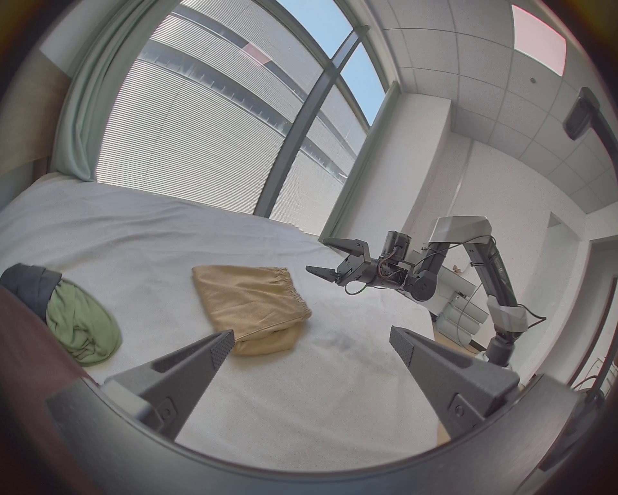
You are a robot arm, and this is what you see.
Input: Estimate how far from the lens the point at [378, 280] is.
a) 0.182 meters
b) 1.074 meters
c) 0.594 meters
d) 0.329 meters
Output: d)
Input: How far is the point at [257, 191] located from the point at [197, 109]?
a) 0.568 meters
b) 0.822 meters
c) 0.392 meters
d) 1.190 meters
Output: b)
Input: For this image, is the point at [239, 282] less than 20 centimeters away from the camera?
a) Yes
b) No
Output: b)
